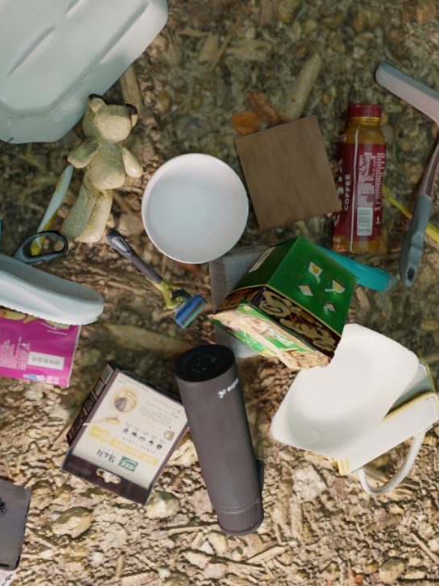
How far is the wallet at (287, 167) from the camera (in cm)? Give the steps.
Edge pixels: (274, 127), (301, 220)
Actual size parallel to the image plane ≈ 11.4 cm
Size in the image = √((301 − 274)² + (220 − 127)²) = 97 px
Focal length ≈ 750 px
Distance from the camera = focal length × actual size / size in the image = 750 × 11.4 / 97 = 88.1 cm
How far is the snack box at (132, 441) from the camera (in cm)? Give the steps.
Edge pixels: (153, 385), (95, 485)
Actual size parallel to the image plane ≈ 13.2 cm
Size in the image = √((153 − 95)² + (485 − 385)²) = 116 px
Distance from the camera = focal length × actual size / size in the image = 750 × 13.2 / 116 = 85.3 cm
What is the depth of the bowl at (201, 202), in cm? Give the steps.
Edge pixels: (195, 153), (195, 264)
Actual size parallel to the image plane ≈ 12.3 cm
Size in the image = 264 − 153 = 111 px
Distance from the camera = focal length × actual size / size in the image = 750 × 12.3 / 111 = 83.1 cm
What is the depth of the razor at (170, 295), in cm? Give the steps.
Edge pixels: (106, 235), (202, 310)
Actual size parallel to the image plane ≈ 13.9 cm
Size in the image = √((202 − 106)² + (310 − 235)²) = 122 px
Distance from the camera = focal length × actual size / size in the image = 750 × 13.9 / 122 = 85.5 cm
